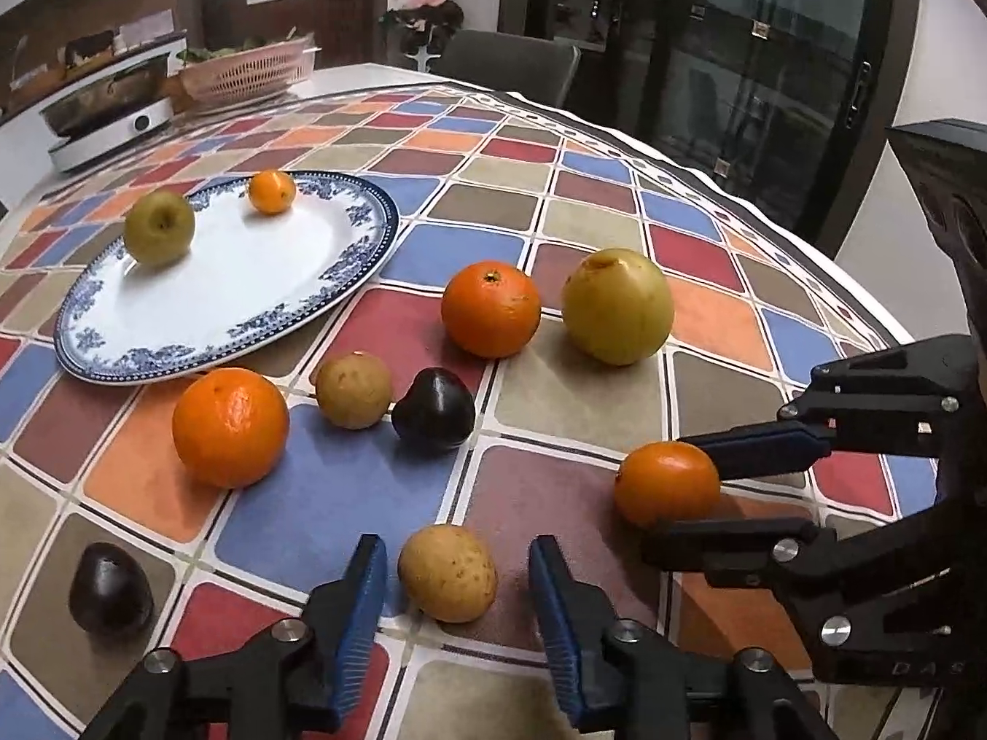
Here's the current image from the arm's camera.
Suppose a laser rangefinder on the camera measures both. Which reflection returns sooner, the green apple or the small orange located at (667, 483)?
The small orange
Would the camera flash's light be stronger by the time it reached the small tangerine located at (271, 192) than at the small orange located at (667, 483)?
No
If the green apple and the small brown fruit located at (448, 573) traded places, would the green apple then be on the right or left of the small brown fruit located at (448, 573) in the photo?
Right
If this photo were cut into a left photo and a right photo, which one, left or right, would the green apple mostly fit into?
Left
Suppose the image were accidentally flipped horizontally. Would the small orange located at (667, 483) then show up to the right or left of the small tangerine located at (271, 192)?
Left
If a box is put right beside the small brown fruit located at (448, 573) on its right-hand side in the picture, is it horizontally closer to the small tangerine located at (271, 192) than the small brown fruit located at (448, 573) is?
No
